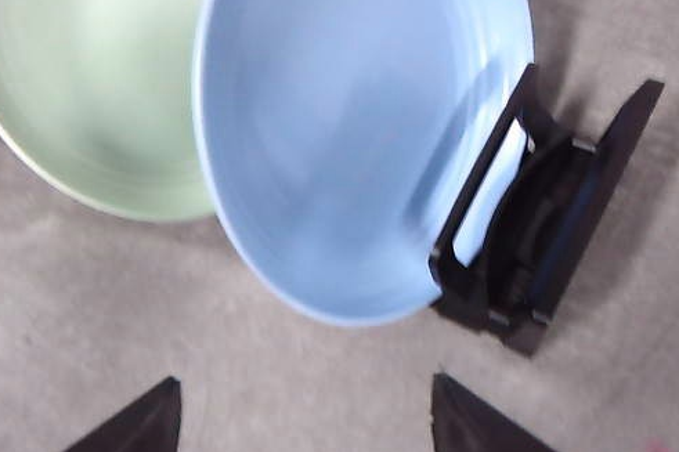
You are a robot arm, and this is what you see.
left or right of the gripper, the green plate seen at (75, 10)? left
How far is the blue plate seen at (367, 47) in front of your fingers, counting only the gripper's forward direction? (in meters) approximately 0.202 meters
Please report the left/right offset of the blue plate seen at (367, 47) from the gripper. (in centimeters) right: 3.0 centimeters
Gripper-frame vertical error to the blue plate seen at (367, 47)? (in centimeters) up: 5.3 centimeters
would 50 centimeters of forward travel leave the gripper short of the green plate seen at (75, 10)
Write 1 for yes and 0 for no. 0
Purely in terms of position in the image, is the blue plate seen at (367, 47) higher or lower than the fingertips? higher
